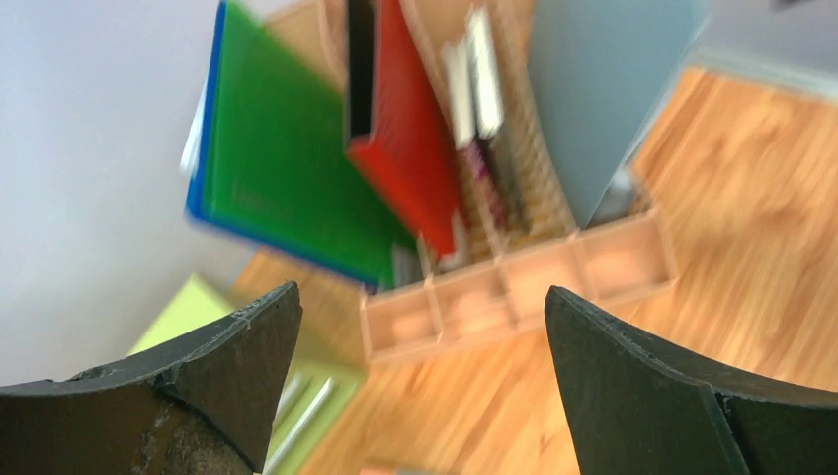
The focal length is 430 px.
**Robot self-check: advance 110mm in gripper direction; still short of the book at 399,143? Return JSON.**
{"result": true}

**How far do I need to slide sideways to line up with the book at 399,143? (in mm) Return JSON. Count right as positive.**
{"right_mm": -19}

